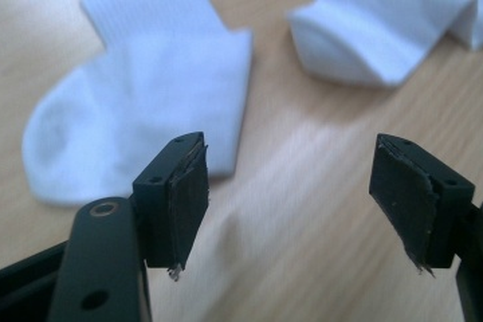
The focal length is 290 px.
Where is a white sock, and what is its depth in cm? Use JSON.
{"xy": [158, 90], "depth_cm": 14.7}
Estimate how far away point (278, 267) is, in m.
0.132
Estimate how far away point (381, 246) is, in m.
0.136
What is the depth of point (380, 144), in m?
0.102
